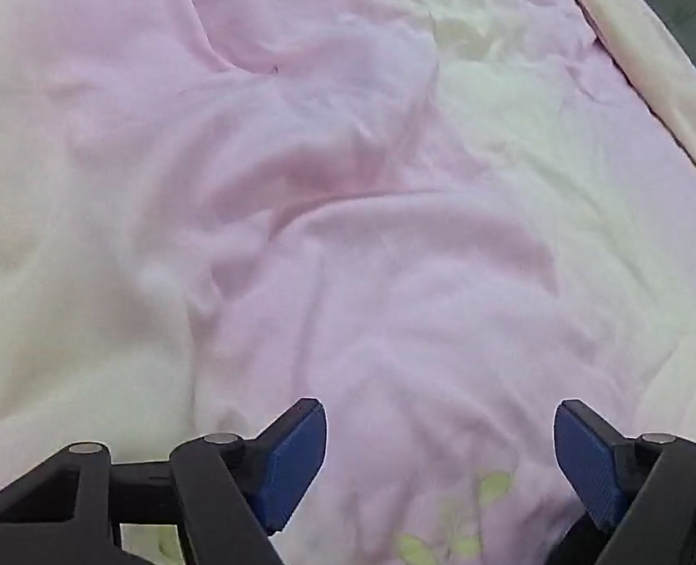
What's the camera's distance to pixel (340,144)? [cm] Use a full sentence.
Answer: The distance from the camera to pixel (340,144) is 27.8 cm.
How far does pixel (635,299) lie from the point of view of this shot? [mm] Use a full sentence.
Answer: In this image, the depth of pixel (635,299) is roughly 434 mm.
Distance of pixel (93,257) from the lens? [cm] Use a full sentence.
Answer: Pixel (93,257) appears at a camera distance of 19.4 cm.
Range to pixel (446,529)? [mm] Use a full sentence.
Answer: Pixel (446,529) is at a depth of 247 mm.
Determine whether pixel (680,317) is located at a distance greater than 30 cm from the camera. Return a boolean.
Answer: True
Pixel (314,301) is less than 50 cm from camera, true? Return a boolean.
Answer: True
